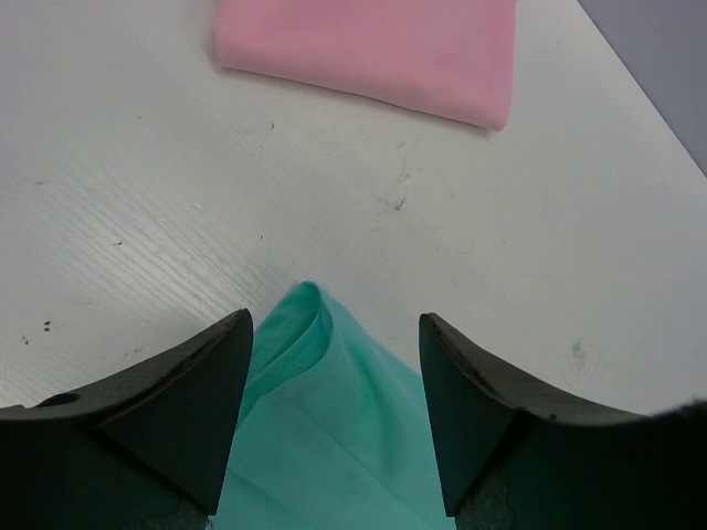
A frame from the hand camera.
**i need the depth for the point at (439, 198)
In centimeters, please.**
~30.7 cm

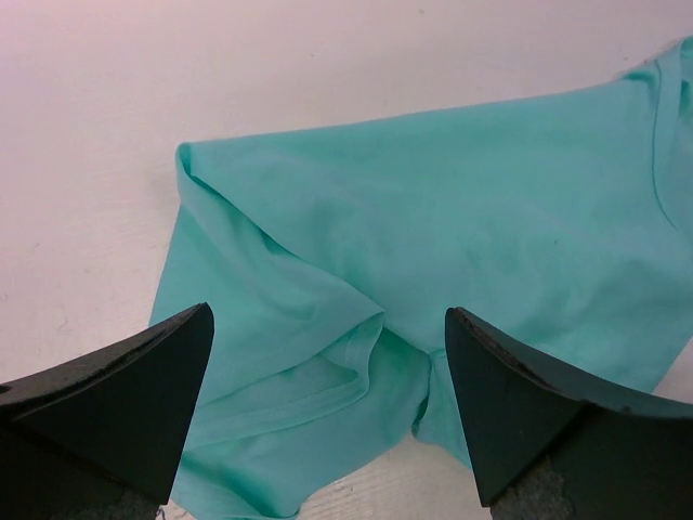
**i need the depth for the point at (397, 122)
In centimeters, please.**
~32.6 cm

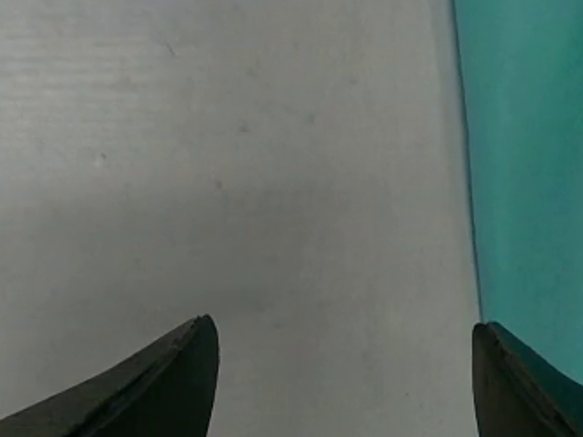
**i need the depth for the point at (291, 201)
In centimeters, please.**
~24.0 cm

